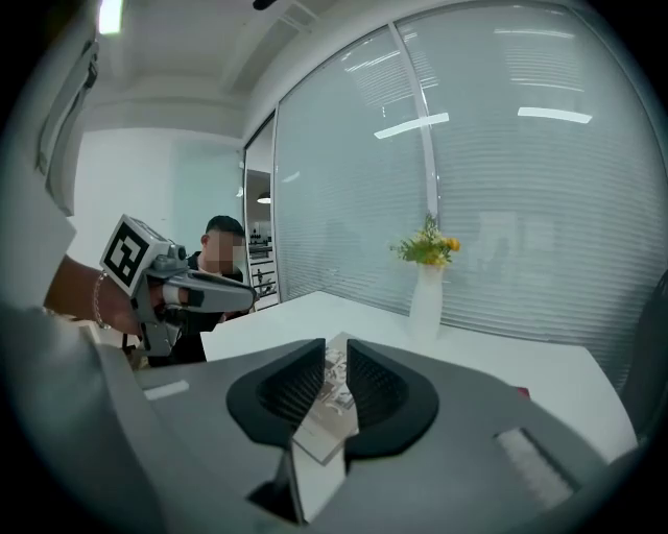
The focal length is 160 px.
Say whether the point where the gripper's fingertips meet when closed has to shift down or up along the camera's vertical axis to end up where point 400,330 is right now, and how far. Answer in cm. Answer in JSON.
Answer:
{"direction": "down", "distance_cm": 17.2}

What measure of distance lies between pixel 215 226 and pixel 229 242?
103 mm

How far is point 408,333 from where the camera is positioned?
42.9 cm

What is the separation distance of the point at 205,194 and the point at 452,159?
2.247m

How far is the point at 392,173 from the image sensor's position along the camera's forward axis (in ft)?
1.798

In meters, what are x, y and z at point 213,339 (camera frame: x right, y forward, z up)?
(-0.396, 0.401, -0.252)

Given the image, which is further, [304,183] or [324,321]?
[304,183]

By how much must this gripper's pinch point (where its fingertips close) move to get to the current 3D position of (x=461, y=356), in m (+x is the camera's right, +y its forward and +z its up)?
(0.334, 0.202, -0.195)

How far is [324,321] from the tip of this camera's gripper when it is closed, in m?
0.478

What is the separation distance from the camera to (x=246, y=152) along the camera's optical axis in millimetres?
1727

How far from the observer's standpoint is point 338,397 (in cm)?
21.7

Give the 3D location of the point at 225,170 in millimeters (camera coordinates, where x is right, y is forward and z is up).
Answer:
(-1393, 1588, 1150)

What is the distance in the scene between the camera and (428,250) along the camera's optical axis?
1.175ft

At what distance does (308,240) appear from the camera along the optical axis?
3.049 feet

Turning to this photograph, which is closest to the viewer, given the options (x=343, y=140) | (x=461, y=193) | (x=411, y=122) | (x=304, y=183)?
(x=461, y=193)

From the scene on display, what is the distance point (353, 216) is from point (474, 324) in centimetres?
64.1

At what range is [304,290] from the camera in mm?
1019

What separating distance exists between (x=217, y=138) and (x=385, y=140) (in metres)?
2.227

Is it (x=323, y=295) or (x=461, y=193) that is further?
(x=323, y=295)

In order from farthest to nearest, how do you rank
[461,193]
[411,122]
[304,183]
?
[304,183]
[411,122]
[461,193]

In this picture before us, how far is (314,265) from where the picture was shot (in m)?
0.917

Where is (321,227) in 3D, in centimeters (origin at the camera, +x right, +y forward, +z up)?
(-7.7, 83.9, 18.2)

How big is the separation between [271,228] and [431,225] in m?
1.174

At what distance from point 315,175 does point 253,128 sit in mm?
1524

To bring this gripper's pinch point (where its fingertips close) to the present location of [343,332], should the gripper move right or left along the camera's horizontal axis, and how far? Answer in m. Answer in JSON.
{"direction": "right", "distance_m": 0.032}

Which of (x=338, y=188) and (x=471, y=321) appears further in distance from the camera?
(x=338, y=188)

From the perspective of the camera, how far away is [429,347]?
368 millimetres
